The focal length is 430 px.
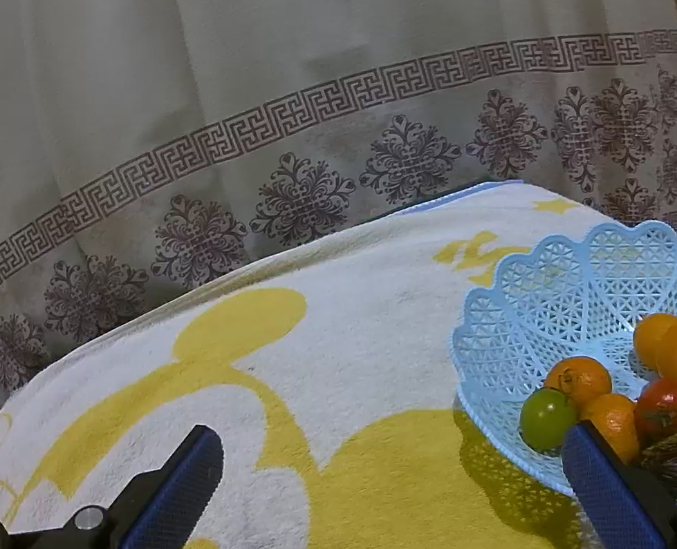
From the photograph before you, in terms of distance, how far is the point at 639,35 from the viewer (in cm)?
42.2

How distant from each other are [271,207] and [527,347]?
38.8 cm

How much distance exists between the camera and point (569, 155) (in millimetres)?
503

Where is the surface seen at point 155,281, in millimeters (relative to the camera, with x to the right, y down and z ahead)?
(-249, 6, 541)

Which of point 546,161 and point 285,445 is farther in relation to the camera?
point 546,161

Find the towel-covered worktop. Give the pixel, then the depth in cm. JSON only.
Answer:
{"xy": [272, 374], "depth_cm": 33.4}

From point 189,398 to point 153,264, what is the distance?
0.256 metres

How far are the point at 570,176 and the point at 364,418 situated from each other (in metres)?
0.458

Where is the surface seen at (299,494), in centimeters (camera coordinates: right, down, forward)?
(-2.6, 13.0, 23.0)

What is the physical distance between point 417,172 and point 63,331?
571mm

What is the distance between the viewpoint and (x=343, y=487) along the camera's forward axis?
0.738ft

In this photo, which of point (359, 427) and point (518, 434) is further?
point (359, 427)

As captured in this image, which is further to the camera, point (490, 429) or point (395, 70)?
point (395, 70)

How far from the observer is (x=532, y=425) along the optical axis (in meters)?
0.174

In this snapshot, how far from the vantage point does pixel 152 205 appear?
510 mm

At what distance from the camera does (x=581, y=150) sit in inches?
19.15

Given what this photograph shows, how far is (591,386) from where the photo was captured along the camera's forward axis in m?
0.181

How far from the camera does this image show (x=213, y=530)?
0.728ft
